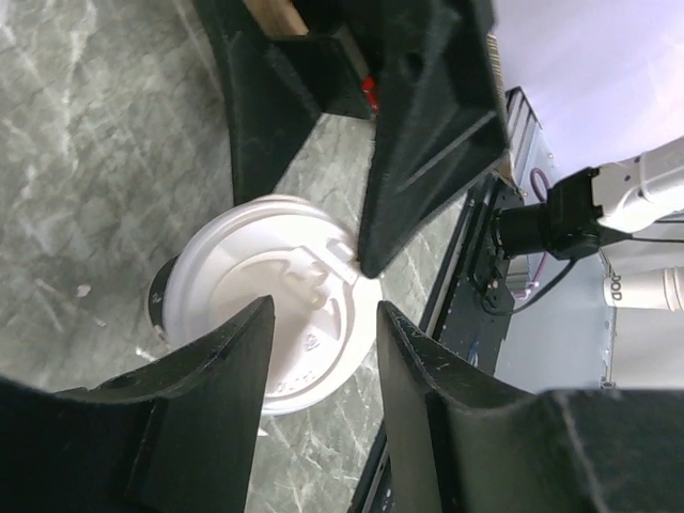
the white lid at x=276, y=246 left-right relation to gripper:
Left
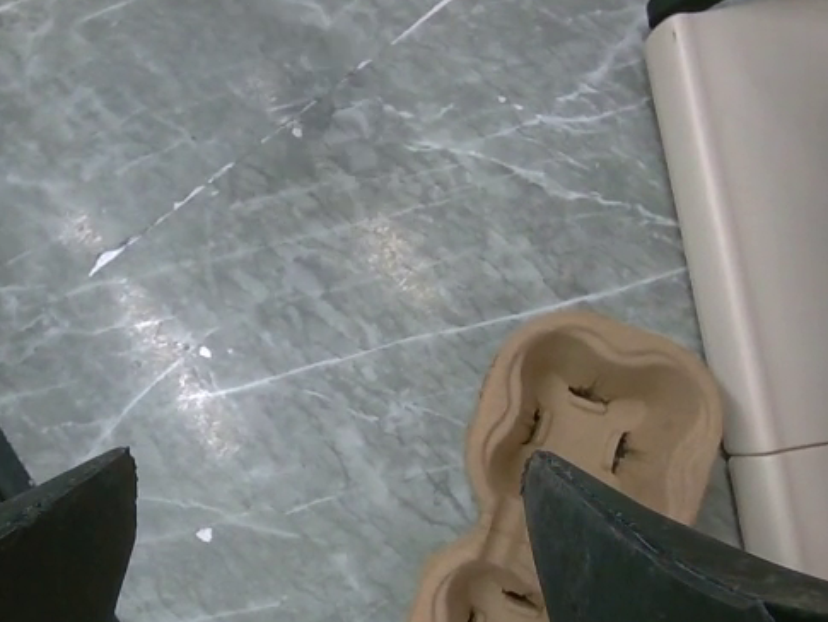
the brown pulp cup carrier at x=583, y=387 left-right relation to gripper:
Right
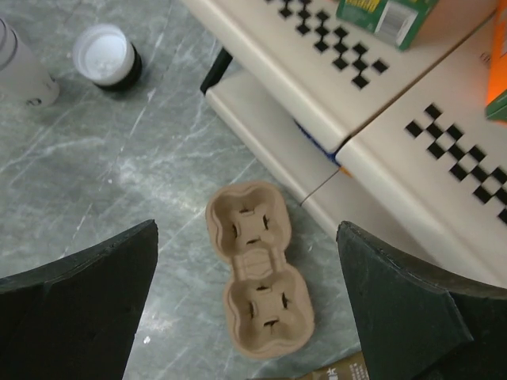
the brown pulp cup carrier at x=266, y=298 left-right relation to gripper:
Right
